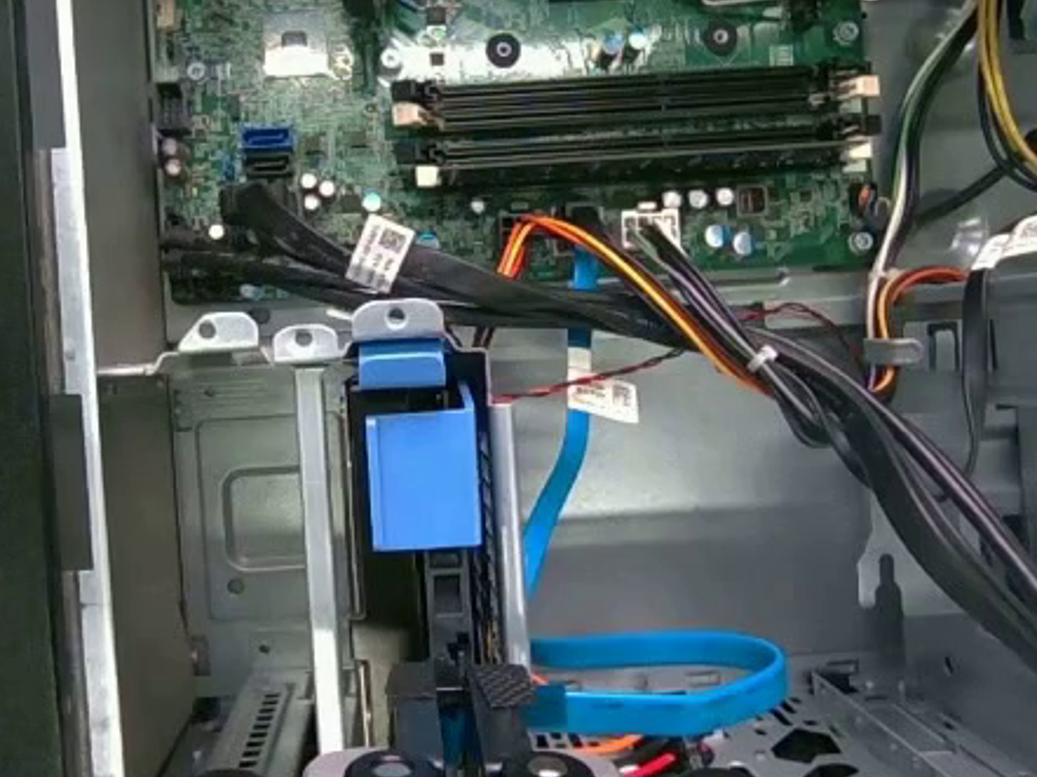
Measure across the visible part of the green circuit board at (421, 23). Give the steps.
Real size ≈ 24.4 cm
Edges: (151, 23), (862, 23)
Size in the image = 862 − 151 = 711 px
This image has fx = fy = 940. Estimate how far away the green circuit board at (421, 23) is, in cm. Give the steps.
Depth = focal length × real size / size in the image = 940 × 24.4 / 711 = 32.3 cm
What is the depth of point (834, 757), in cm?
27.7
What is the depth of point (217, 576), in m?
0.331
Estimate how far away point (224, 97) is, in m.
0.318
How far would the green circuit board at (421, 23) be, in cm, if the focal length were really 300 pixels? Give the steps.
Depth = focal length × real size / size in the image = 300 × 24.4 / 711 = 10.3 cm
